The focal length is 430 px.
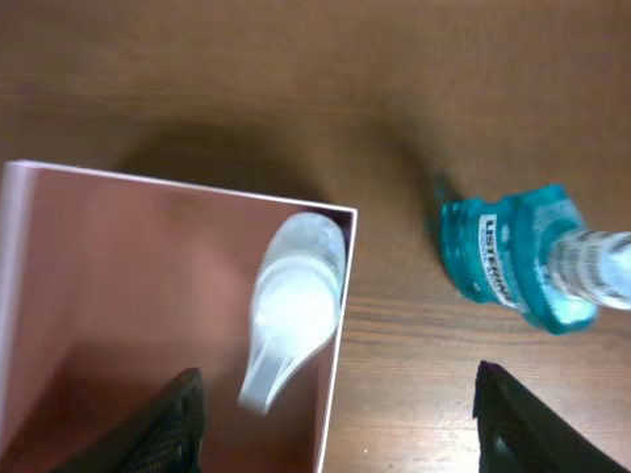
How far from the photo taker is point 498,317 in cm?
34.1

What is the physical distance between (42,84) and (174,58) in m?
0.103

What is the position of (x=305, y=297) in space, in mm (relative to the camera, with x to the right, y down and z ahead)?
(-4, 24, 169)

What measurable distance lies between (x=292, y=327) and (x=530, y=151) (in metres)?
0.272

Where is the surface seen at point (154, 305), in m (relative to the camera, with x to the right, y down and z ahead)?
(-0.125, 0.054, 0.335)

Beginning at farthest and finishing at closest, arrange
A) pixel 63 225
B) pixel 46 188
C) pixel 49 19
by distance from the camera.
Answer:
pixel 49 19
pixel 63 225
pixel 46 188

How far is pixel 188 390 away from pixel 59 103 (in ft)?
1.075

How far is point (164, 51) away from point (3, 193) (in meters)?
0.166

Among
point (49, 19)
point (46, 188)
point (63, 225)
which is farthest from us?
point (49, 19)

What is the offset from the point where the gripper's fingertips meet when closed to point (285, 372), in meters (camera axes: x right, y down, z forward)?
(-0.013, 0.019, 0.074)

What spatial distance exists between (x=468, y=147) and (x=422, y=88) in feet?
0.196

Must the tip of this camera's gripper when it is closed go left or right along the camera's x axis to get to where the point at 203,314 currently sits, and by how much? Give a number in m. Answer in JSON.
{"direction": "left", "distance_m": 0.089}

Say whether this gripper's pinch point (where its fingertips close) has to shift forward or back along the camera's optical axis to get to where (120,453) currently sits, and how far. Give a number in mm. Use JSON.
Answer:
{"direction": "back", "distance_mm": 33}

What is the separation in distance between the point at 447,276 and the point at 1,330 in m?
0.301

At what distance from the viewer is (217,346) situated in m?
0.336

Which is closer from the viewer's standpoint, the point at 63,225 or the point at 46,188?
the point at 46,188

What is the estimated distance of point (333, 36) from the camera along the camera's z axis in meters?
0.335

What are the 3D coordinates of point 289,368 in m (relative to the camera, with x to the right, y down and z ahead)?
(-0.010, 0.052, 0.169)

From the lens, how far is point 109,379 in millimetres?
335

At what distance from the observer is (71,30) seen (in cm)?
33.1

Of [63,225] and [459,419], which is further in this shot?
[459,419]

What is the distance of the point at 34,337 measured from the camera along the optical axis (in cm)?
28.0

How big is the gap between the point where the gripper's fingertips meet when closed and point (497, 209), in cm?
18.8

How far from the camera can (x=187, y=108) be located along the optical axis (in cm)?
33.3

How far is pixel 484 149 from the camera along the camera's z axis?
1.110 ft

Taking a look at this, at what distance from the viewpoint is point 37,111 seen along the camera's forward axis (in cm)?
33.1
